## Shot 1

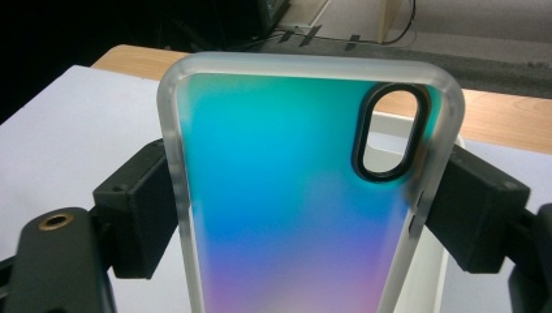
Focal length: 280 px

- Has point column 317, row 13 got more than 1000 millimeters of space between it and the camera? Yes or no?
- yes
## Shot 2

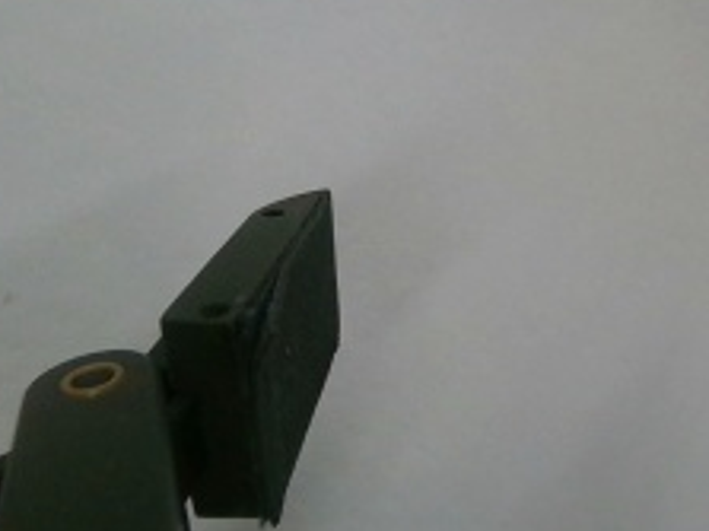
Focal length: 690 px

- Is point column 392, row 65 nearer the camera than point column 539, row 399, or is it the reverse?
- point column 539, row 399
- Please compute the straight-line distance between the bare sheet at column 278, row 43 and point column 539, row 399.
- 114 millimeters
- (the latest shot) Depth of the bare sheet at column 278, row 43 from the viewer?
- 185 millimeters
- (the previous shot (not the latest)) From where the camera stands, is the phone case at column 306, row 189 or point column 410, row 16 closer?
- the phone case at column 306, row 189
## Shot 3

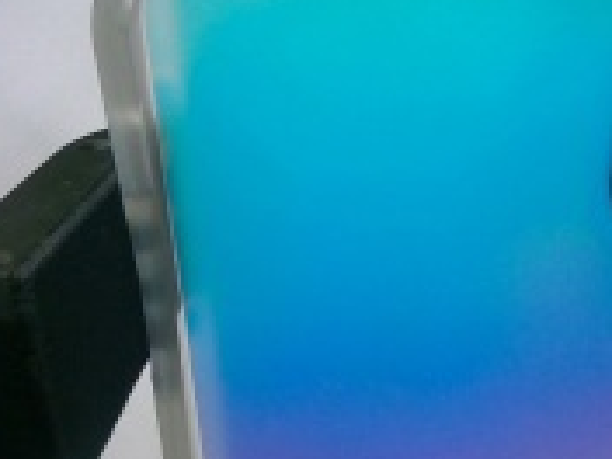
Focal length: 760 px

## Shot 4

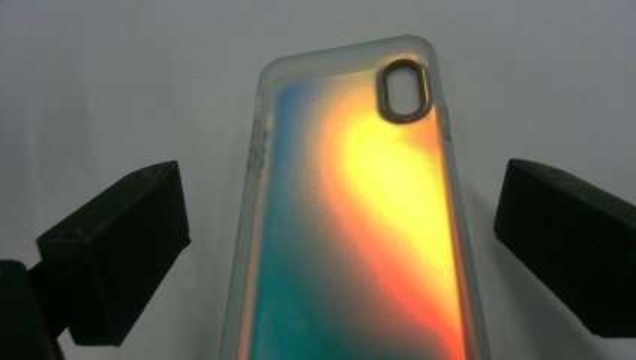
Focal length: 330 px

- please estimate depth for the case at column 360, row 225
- 113 millimeters
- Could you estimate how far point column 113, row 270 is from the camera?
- 60 millimeters
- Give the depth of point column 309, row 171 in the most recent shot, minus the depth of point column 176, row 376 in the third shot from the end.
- 53 millimeters
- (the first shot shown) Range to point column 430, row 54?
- 1445 millimeters
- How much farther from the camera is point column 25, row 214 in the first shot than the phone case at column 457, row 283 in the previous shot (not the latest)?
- 278 millimeters
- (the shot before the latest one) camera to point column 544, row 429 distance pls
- 94 millimeters
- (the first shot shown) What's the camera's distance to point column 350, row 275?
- 100 millimeters
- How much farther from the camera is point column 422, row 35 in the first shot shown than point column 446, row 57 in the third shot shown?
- 1474 millimeters
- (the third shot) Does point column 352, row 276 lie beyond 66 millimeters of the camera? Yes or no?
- yes
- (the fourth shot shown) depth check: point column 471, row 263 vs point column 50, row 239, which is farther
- point column 471, row 263
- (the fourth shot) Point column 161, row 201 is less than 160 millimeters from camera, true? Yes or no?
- yes
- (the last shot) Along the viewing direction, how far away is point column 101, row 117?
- 170 millimeters
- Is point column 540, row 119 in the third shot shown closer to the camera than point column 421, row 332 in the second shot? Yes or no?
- yes
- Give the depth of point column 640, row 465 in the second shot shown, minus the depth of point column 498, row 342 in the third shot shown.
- 78 millimeters
